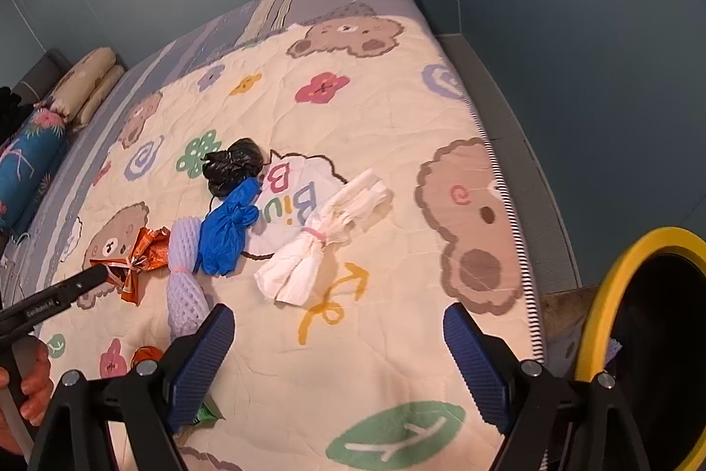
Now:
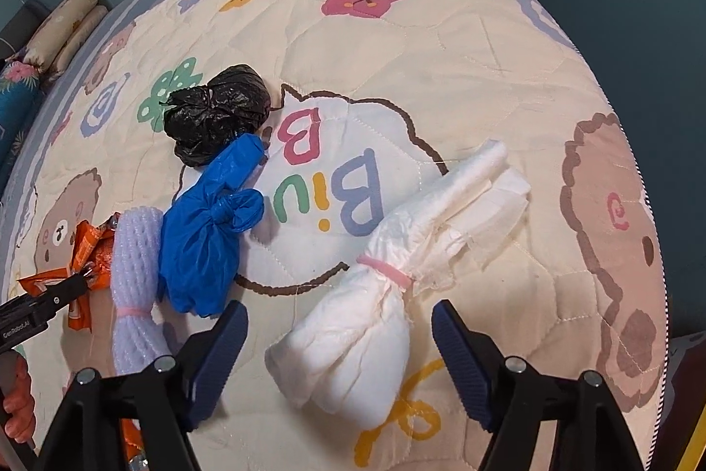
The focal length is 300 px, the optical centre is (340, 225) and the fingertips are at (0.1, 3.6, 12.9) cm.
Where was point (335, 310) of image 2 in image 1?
[287, 249]
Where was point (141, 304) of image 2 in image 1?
[187, 266]
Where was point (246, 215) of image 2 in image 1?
[249, 217]
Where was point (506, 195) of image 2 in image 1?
[372, 193]
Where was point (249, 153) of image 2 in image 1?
[251, 187]
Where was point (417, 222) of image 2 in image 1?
[323, 208]
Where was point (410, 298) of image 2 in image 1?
[325, 245]
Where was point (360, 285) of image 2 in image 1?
[298, 237]
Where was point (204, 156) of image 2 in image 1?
[226, 190]
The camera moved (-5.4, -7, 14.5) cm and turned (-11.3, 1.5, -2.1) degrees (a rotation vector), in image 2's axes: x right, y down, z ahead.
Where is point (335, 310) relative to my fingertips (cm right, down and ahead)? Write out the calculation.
Match in image 1: (287, 249)
Lens distortion: small
Corrected for the turn = (287, 249) rotated by (11.3, -1.5, 2.1) degrees = (279, 187)
Shift in y = 187 - 310 = -123 px
Pixels from centre = 187 - 225 = -38 px
Depth = (focal length * move down - pixels from centre * move ahead) / shift = (300 * (-7) - (-38) * 14.5) / (-123) = (-2100 - (-551)) / (-123) = -1549 / (-123) = 12.6 cm
Right of the camera = (x - centre x) * depth / focal length = (335 - 340) * 12.6 / 300 = -0.2 cm
Down from the camera = (y - centre y) * depth / focal length = (310 - 225) * 12.6 / 300 = 3.6 cm
From the fingertips = (right, down, depth) - fingertips = (-0.2, 3.6, 12.6) - (0.1, 3.6, 12.9) = (-0.3, 0.0, -0.3) cm
Between the fingers? yes
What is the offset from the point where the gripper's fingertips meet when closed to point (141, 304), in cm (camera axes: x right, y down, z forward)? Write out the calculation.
Match in image 1: (187, 266)
Lens distortion: too large to triangulate
Estimated depth ≈ 15.3 cm
Right of the camera ≈ -12.5 cm
Down from the camera ≈ 4.9 cm
From the fingertips = (right, down, depth) - fingertips = (-12.5, 4.9, 15.3) - (0.1, 3.6, 12.9) = (-12.6, 1.3, 2.4) cm
Between the fingers? no
